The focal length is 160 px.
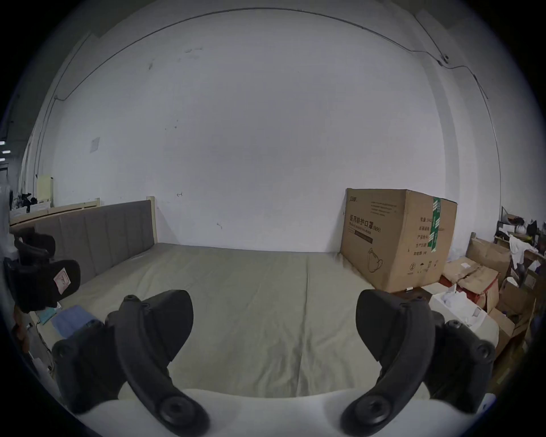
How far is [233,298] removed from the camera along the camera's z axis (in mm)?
587

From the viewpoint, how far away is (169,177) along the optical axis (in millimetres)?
1069

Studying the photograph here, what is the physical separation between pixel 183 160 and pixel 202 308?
103.3cm

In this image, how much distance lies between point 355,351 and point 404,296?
1.488 ft

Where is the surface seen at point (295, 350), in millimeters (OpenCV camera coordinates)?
(65, 369, 354)

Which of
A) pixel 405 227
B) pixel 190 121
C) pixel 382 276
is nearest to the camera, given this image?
pixel 405 227

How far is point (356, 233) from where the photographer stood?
3.145ft

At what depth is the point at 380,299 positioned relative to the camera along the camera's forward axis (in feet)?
0.223

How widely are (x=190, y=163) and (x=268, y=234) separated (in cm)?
78.6

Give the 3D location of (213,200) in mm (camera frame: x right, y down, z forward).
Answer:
(-421, -134, 1105)

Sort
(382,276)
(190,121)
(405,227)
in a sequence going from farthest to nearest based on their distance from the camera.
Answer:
1. (190,121)
2. (382,276)
3. (405,227)

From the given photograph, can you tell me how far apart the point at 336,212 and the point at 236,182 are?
2.465 feet

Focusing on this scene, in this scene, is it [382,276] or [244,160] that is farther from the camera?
[244,160]

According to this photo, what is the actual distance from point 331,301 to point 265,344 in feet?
1.103

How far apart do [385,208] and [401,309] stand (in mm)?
799

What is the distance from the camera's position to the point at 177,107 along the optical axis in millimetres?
964

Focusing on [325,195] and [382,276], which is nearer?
[382,276]

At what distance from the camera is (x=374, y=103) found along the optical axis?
37.23 inches

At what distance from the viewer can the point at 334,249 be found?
117.7 centimetres

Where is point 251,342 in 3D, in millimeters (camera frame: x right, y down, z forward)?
(-63, 361, 378)

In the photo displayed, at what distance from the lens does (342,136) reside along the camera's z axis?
3.348 feet

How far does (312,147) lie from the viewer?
1.046m

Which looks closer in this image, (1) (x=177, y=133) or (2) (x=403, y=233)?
(2) (x=403, y=233)
